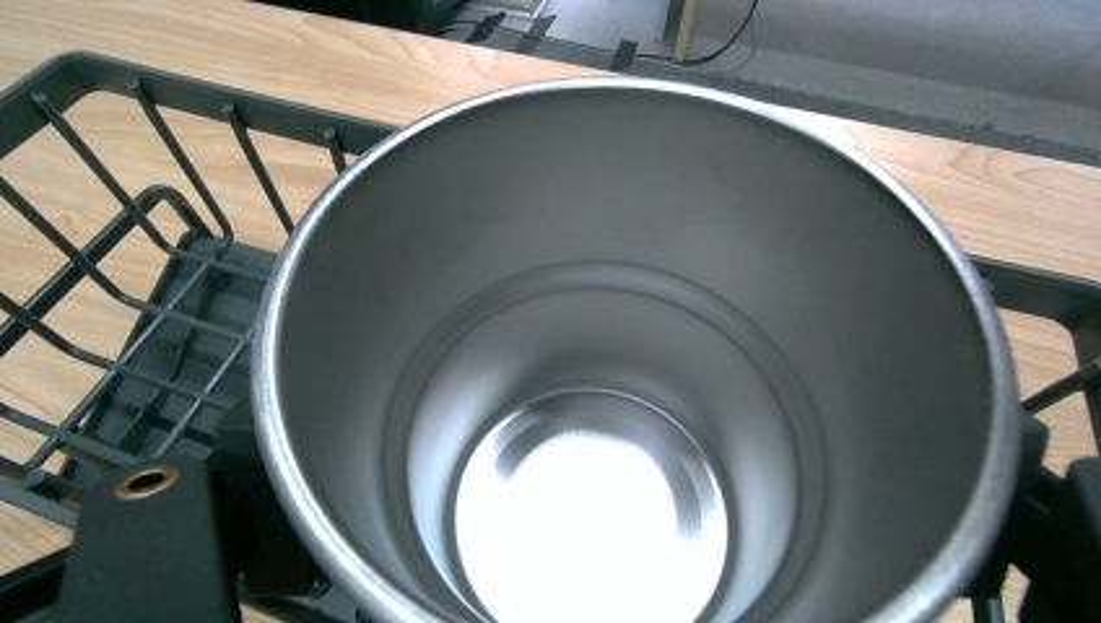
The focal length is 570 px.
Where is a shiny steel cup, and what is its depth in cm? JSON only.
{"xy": [632, 395], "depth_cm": 10.9}
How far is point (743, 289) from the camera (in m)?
0.09
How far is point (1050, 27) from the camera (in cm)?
153.1
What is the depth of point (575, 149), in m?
0.08
